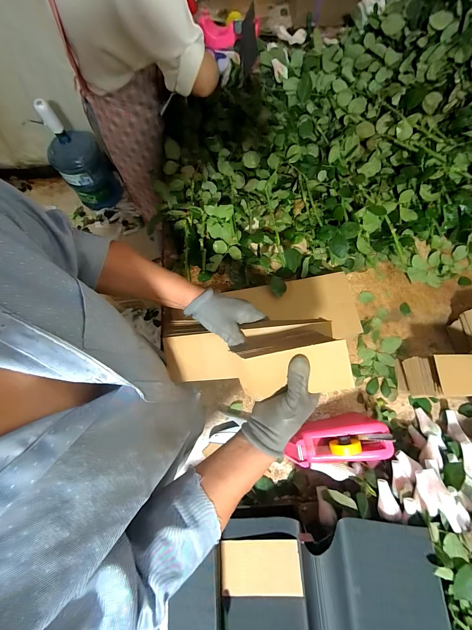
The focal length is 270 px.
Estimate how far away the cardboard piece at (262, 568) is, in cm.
46.9
